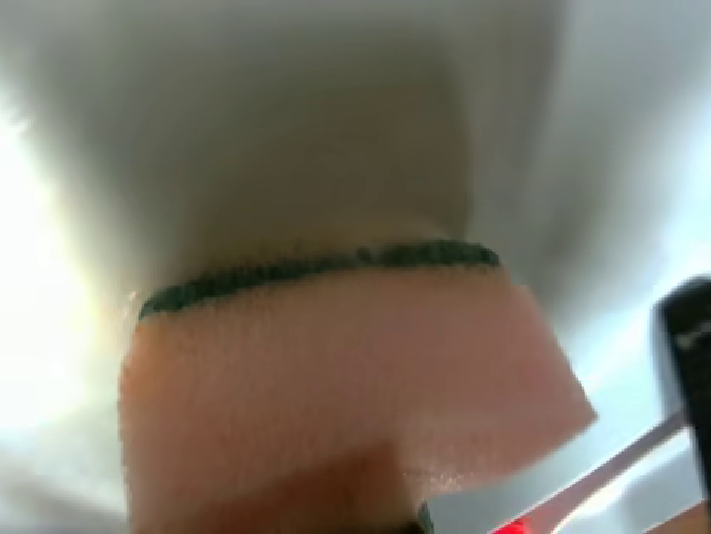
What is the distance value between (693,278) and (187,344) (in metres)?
0.118

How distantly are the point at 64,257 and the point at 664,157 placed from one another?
100 mm

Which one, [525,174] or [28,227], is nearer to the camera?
[28,227]

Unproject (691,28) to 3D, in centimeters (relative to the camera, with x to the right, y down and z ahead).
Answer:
(5.0, -3.5, 7.5)

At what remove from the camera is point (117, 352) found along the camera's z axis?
70 millimetres

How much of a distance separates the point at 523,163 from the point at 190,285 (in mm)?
55

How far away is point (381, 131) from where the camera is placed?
64 mm

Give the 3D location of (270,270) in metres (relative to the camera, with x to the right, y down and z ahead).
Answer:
(-0.013, 0.001, 0.071)

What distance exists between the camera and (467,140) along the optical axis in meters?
0.071

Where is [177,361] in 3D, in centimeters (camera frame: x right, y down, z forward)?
(-2.5, 1.3, 6.5)

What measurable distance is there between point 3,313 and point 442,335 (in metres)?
0.060

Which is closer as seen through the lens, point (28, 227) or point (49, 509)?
point (28, 227)

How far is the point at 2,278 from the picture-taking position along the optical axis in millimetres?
55

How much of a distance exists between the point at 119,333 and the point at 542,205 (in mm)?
73

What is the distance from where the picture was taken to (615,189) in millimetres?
92

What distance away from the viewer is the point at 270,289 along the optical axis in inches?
2.77

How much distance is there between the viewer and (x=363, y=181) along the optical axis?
68mm

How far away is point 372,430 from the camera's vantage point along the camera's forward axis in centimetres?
6.6

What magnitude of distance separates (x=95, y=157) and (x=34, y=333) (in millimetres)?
28

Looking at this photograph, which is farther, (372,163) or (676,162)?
(676,162)

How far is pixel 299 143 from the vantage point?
60mm
